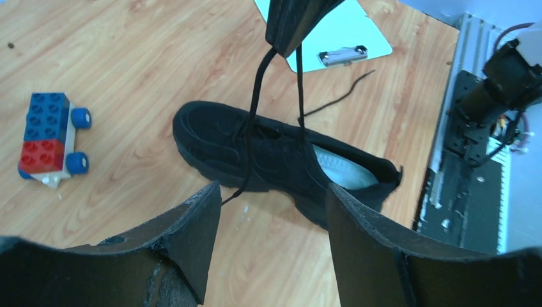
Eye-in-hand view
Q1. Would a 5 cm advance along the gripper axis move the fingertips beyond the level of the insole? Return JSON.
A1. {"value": false}

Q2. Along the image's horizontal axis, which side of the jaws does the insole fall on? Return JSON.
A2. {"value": "right"}

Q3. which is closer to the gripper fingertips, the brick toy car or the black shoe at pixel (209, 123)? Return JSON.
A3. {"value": "black shoe"}

